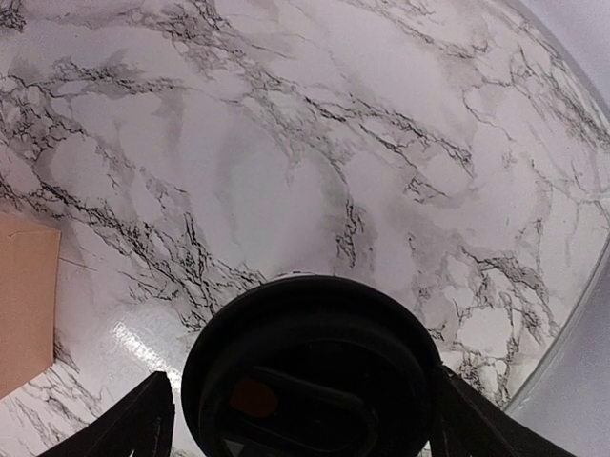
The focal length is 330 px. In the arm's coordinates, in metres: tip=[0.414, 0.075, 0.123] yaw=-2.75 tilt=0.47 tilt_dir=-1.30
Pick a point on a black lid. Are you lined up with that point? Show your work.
Black lid: at (312, 366)
Going straight down, the gripper lands at: (300, 392)
Offset right in the image ~ 0.003 m
Offset up in the image ~ 0.013 m
Image right, in the arm's axes = (cos(yaw), sin(yaw)) = (cos(-2.75), sin(-2.75)) = (-0.924, -0.382)
Image up, in the arm's axes = (-sin(yaw), cos(yaw)) = (0.382, -0.924)
Move = offset right * image right + offset up * image up = 0.003 * (-0.924, -0.382) + 0.013 * (0.382, -0.924) = (0.002, -0.013) m
Goal = tip + move = (0.414, 0.075) + (0.002, -0.013) = (0.416, 0.062) m
Length of the move = sqrt(0.002**2 + (-0.013)**2) = 0.013 m
Lined up (within 0.02 m)? 0.013 < 0.02, so yes
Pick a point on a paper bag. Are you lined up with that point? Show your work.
Paper bag: at (29, 243)
Going straight down, the gripper lands at: (300, 392)
Offset right in the image ~ -0.164 m
Offset up in the image ~ 0.045 m
Image right, in the arm's axes = (cos(yaw), sin(yaw)) = (cos(-2.75), sin(-2.75)) = (-0.924, -0.382)
Image up, in the arm's axes = (-sin(yaw), cos(yaw)) = (0.382, -0.924)
Move = offset right * image right + offset up * image up = -0.164 * (-0.924, -0.382) + 0.045 * (0.382, -0.924) = (0.169, 0.021) m
Goal = tip + move = (0.414, 0.075) + (0.169, 0.021) = (0.583, 0.096) m
Length of the move = sqrt(0.169**2 + 0.021**2) = 0.170 m
Lined up (within 0.02 m)? 0.170 >= 0.02, so no
